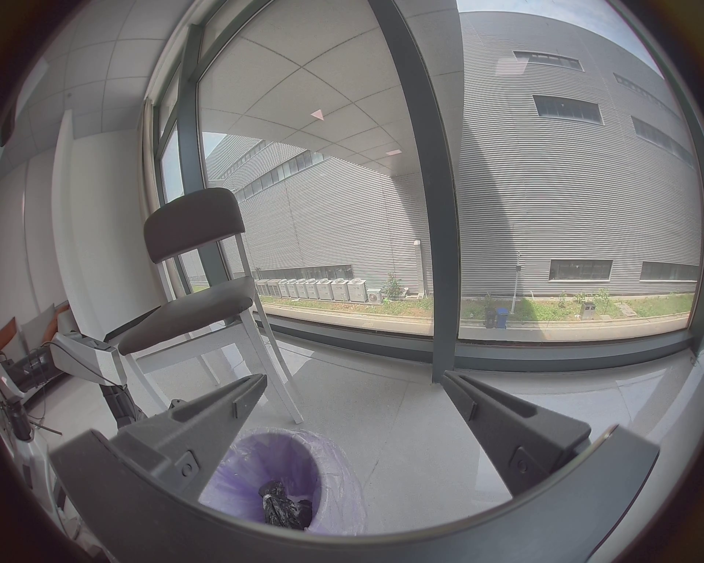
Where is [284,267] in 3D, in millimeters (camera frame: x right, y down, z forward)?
(-339, -73, 938)

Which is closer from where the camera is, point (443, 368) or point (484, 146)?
point (484, 146)

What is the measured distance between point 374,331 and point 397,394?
30.2 cm

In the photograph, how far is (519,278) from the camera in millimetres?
452

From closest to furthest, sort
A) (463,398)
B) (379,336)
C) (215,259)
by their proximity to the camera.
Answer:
(463,398) → (379,336) → (215,259)

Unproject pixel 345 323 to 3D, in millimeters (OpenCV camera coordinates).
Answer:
(-26, 196, 880)

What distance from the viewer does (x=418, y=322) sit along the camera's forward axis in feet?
2.259

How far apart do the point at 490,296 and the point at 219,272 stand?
157.9 cm

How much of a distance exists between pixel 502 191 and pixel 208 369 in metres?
1.242

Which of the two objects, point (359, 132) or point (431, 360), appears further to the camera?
point (431, 360)

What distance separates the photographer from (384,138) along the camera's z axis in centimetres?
50.2

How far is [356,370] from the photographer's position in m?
0.700

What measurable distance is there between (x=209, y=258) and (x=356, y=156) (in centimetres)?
122.1

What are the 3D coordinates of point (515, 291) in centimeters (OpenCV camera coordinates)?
(50.4, 2.8, 47.0)

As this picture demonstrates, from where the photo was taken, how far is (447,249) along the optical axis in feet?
1.332

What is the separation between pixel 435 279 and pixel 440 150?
299 millimetres

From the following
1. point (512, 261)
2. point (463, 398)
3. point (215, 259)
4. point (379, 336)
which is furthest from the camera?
point (215, 259)

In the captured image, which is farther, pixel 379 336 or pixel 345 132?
pixel 379 336

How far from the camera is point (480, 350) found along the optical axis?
544 millimetres

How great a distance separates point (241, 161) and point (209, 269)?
77.7cm

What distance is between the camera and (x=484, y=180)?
41.3 centimetres

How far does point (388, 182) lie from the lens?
554 mm

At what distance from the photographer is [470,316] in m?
0.572
